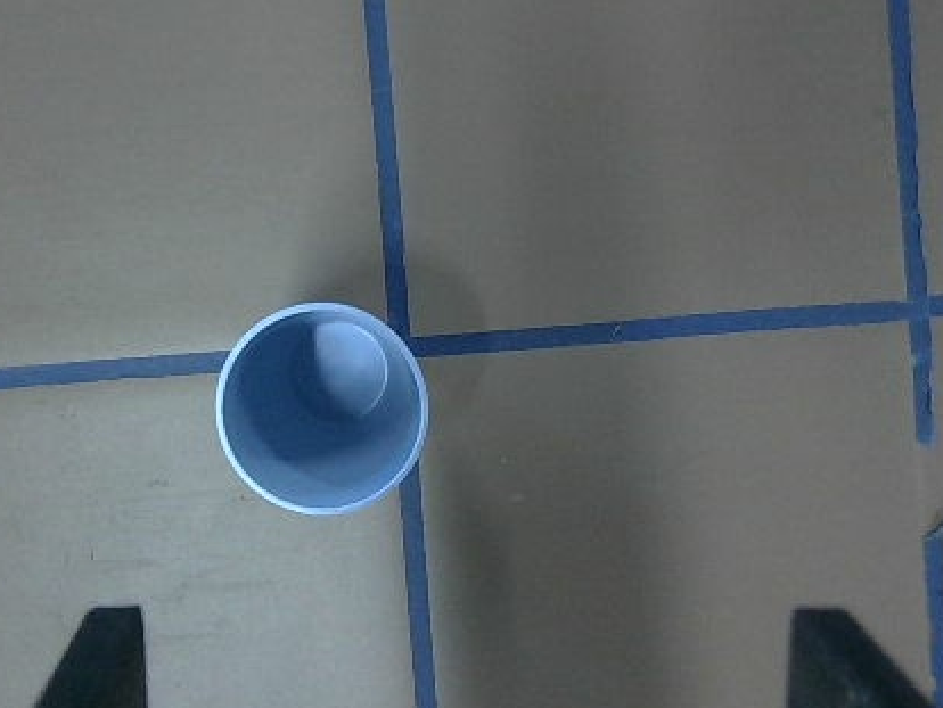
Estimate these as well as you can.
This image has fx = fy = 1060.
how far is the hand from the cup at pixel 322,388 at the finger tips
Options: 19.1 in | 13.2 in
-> 13.2 in
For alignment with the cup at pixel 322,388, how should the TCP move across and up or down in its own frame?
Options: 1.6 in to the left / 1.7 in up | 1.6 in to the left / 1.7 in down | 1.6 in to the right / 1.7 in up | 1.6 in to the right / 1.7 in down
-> 1.6 in to the left / 1.7 in down
